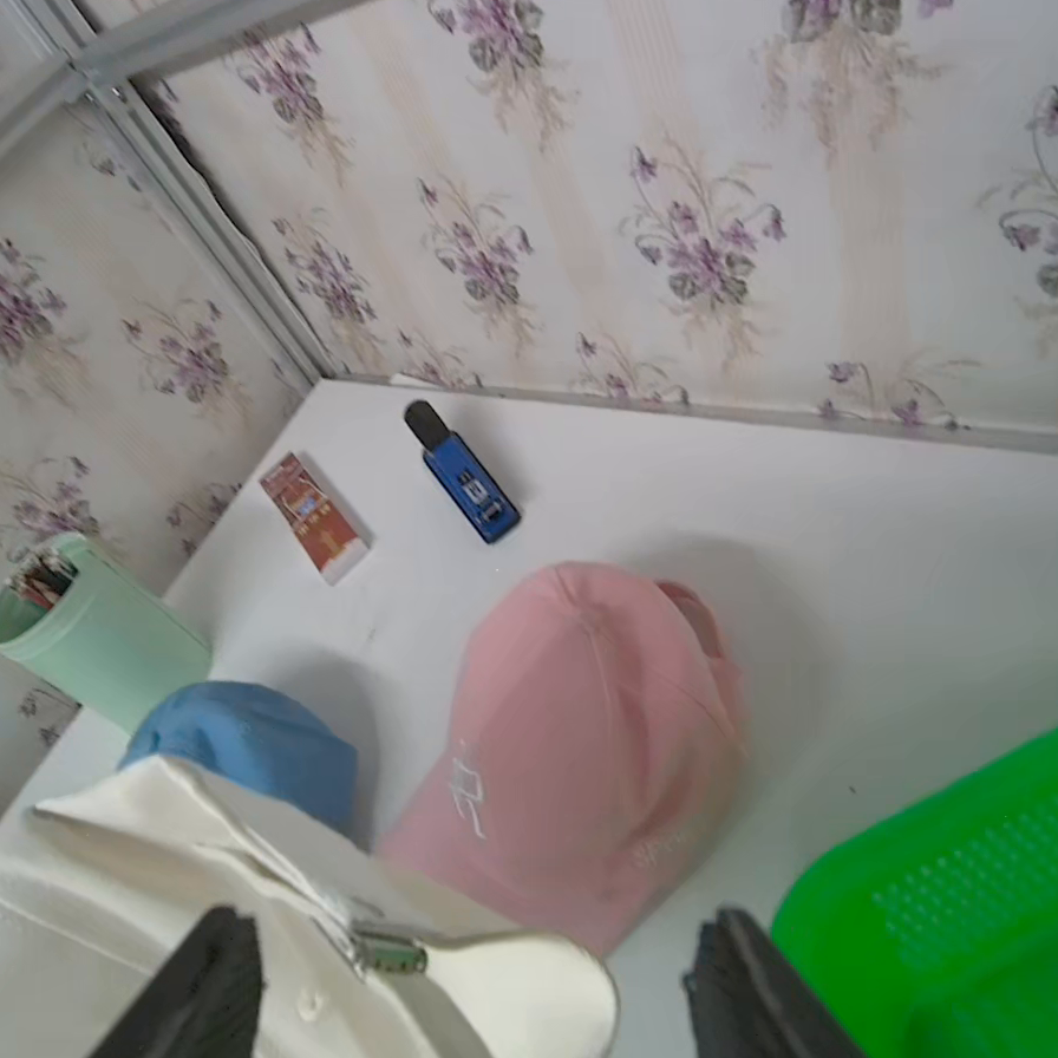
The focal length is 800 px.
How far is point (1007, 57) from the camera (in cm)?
39.4
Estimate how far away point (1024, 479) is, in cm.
49.3
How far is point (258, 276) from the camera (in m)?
0.907
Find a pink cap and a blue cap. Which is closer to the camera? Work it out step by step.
Pink cap: at (565, 809), depth ≈ 42.3 cm
Blue cap: at (242, 730), depth ≈ 53.1 cm
Depths: 42.3 < 53.1
Answer: pink cap
